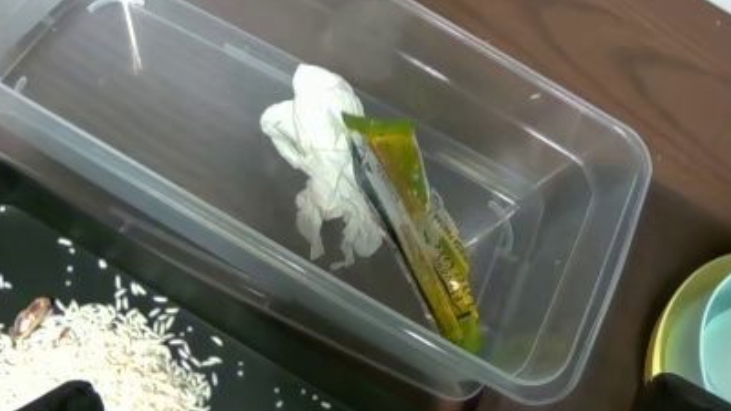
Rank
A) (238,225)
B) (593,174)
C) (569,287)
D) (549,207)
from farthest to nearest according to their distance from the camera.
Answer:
(549,207)
(593,174)
(569,287)
(238,225)

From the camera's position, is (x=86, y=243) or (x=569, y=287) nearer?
(x=569, y=287)

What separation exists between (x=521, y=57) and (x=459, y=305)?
19.5 cm

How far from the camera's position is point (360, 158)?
0.30 metres

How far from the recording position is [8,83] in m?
0.32

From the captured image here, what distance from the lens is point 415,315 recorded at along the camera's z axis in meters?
0.31

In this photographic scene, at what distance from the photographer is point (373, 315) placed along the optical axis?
22.2 cm

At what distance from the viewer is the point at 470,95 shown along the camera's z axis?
29.6 centimetres

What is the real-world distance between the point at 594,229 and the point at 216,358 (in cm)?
19.1

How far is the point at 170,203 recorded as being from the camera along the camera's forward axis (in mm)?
225

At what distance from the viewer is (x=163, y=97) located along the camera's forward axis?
1.114 feet

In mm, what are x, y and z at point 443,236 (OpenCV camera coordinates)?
(40, 16, 311)

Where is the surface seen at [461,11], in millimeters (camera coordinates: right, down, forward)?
(66, -134, 410)

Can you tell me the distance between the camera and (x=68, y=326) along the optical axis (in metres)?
0.29

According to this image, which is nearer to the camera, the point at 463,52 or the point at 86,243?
the point at 463,52

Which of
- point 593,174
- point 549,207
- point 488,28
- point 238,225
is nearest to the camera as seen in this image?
point 238,225

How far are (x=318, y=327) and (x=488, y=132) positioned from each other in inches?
5.40

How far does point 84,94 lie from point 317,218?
0.493 ft

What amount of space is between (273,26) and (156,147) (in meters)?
0.09

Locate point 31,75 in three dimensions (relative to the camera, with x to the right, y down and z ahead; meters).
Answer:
(-0.183, -0.071, 0.324)

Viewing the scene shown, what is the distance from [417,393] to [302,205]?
0.11 m

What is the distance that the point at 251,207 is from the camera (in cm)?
32.6

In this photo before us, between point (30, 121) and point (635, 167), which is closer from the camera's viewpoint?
point (30, 121)
